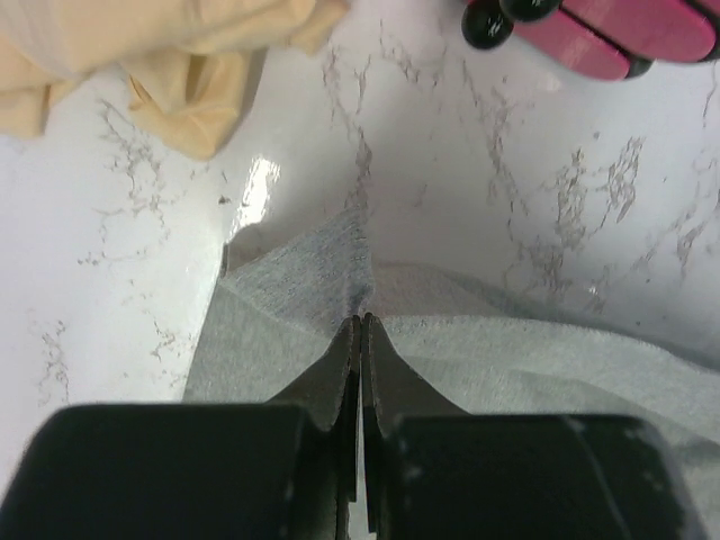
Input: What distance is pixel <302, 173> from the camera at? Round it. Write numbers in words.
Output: Thirty-one centimetres
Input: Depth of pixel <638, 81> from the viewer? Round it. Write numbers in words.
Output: Thirty-one centimetres
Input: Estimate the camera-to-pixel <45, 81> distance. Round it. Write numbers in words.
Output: Twenty-six centimetres
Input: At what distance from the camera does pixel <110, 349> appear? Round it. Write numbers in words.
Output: Thirty-three centimetres
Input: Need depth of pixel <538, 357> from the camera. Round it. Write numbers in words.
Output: Thirty-six centimetres
